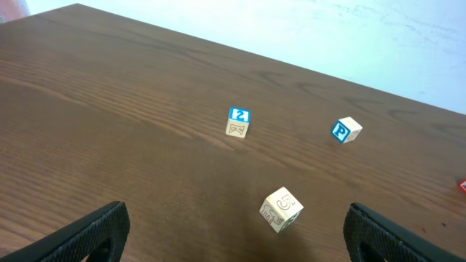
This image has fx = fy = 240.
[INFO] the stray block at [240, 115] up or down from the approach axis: down
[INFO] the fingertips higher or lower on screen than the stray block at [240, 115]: lower
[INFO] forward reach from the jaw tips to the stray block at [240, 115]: 240 mm
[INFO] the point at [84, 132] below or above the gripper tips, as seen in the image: above
